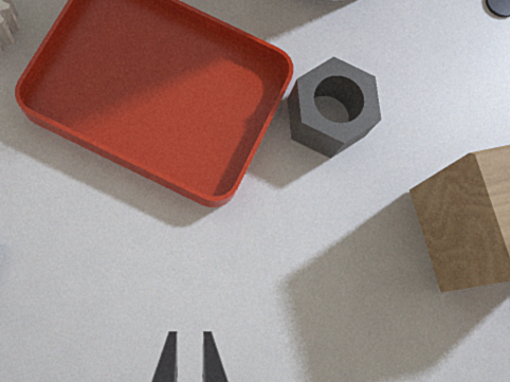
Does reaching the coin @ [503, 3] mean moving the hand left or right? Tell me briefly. Looks like right.
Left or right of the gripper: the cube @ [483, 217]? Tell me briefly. Right for the cube @ [483, 217].
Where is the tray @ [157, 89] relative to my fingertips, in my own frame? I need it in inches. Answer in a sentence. The tray @ [157, 89] is 0.7 in to the left, 2.3 in up and 5.7 in forward.
